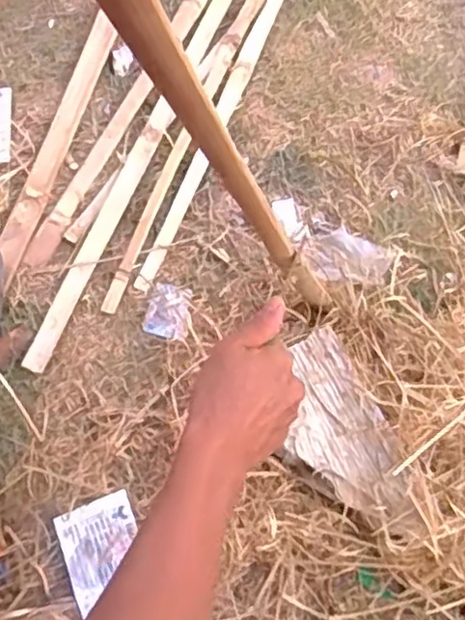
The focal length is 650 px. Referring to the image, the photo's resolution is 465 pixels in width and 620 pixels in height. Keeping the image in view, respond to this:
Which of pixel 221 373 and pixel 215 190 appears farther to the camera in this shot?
pixel 215 190

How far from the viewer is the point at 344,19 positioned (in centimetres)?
88.8

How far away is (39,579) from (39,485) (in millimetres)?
82

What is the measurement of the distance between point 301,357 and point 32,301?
29.9 cm

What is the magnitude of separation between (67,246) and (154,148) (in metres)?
0.162

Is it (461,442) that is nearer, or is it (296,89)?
(461,442)

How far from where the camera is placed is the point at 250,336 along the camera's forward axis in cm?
48.6

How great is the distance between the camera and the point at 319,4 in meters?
0.888

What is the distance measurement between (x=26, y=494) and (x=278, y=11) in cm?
68.6

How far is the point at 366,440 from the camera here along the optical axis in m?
0.652

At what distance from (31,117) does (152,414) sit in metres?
0.405

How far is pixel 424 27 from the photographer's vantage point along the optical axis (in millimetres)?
908

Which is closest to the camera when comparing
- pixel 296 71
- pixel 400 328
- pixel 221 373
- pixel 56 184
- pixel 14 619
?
pixel 221 373

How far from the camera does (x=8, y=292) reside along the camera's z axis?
0.708 meters

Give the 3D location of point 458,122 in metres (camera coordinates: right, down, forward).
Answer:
(0.300, -0.248, 0.851)

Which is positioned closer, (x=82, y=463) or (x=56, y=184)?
(x=82, y=463)

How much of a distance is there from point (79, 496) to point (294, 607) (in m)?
0.231

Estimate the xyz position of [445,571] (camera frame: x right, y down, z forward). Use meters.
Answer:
(0.200, 0.245, 0.639)

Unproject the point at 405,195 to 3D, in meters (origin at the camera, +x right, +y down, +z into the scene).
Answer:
(0.220, -0.146, 0.822)

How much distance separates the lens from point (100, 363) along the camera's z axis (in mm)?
709

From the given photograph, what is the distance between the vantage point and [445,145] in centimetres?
84.0

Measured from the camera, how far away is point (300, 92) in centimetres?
84.3

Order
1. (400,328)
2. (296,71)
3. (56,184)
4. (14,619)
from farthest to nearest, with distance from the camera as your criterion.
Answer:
(296,71) > (56,184) > (400,328) > (14,619)
